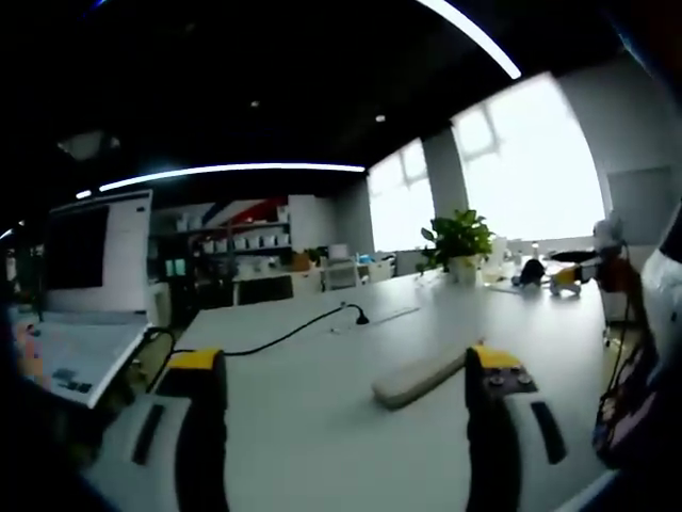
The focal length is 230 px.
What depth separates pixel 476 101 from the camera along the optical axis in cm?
203.5

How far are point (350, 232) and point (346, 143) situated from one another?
231.7cm

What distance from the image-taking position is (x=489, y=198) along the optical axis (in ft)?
7.597

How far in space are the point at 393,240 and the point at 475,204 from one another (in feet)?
6.104

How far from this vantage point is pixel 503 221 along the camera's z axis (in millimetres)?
2183

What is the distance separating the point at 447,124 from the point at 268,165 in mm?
2990

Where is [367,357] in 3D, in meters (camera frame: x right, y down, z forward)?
(0.038, 0.202, 0.399)

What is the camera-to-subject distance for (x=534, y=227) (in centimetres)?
181.9

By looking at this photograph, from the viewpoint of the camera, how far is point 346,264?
3.001 m

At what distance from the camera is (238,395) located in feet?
0.885

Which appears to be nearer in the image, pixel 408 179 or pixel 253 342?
pixel 253 342

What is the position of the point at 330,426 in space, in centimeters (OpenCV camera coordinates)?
(-2.0, 20.9, 21.1)

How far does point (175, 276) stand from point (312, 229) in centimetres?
340.5

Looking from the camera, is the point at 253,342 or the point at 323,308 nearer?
the point at 253,342

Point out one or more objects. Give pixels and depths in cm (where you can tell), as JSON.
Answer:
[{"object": "black cable", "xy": [287, 336]}, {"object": "laptop", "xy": [84, 352]}, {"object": "white table", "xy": [320, 427], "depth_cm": 20.9}]

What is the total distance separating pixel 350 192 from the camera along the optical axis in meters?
5.446

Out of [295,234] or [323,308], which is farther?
[295,234]

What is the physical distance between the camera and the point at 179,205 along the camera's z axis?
4048 mm
